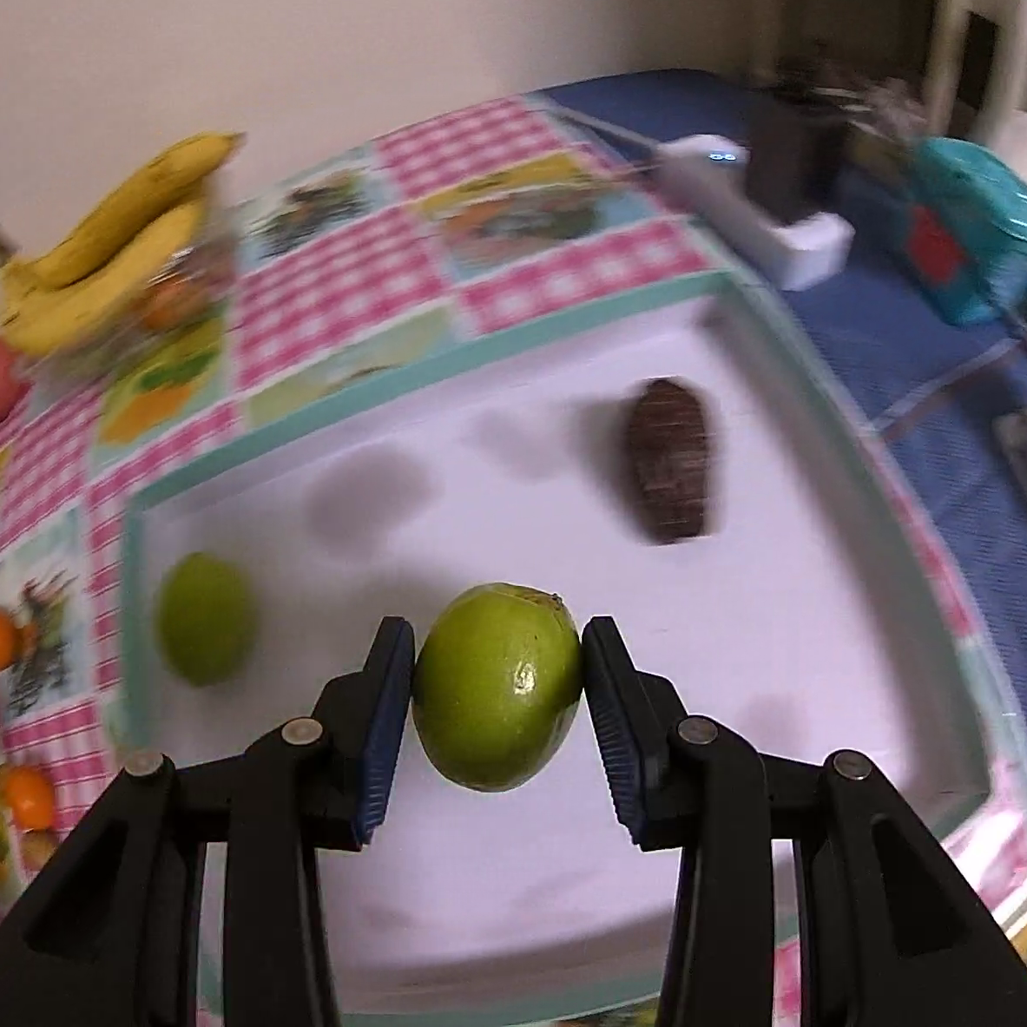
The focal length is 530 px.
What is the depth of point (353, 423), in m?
0.217
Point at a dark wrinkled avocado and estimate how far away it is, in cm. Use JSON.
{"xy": [666, 429], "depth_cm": 16.7}
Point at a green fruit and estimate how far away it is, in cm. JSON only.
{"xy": [497, 680], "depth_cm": 10.0}
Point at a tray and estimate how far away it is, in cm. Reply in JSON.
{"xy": [449, 472], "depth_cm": 21.1}
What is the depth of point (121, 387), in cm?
28.9
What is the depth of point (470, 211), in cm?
28.9
